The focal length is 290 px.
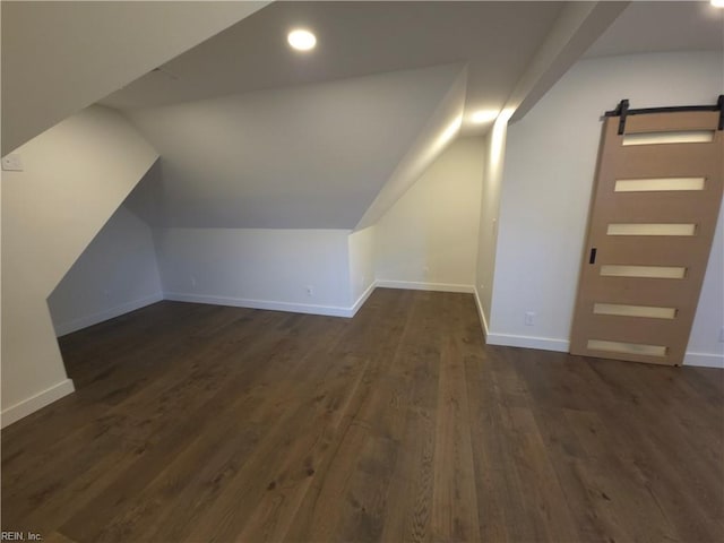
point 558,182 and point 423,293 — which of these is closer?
point 558,182

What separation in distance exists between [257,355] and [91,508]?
1.46m

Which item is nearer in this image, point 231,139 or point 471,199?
point 231,139

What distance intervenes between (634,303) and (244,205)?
3.86 metres

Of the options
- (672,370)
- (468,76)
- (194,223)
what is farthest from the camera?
(194,223)

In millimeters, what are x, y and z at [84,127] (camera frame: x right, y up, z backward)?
(-2146, 1115, -2248)

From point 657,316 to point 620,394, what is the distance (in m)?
0.86

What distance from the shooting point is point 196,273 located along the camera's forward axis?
4.15 m

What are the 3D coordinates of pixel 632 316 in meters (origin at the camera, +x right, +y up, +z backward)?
(2.32, -0.38, -2.49)

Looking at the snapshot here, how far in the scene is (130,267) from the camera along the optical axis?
390cm

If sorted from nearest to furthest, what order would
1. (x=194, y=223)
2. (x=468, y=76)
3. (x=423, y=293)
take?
(x=468, y=76), (x=194, y=223), (x=423, y=293)

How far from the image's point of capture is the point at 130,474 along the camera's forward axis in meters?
1.56

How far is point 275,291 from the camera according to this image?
153 inches

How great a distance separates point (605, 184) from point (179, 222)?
4.65m

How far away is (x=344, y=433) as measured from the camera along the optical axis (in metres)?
1.82

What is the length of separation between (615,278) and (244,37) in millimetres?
3142

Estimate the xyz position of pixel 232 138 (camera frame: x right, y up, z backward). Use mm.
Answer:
(-1105, 1134, -2482)

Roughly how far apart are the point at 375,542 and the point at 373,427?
2.14ft

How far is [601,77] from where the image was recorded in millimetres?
2199

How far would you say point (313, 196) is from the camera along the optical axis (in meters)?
2.97

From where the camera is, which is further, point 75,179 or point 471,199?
point 471,199

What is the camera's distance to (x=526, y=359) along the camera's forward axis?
8.64 ft

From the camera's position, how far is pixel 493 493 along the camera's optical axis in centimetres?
144
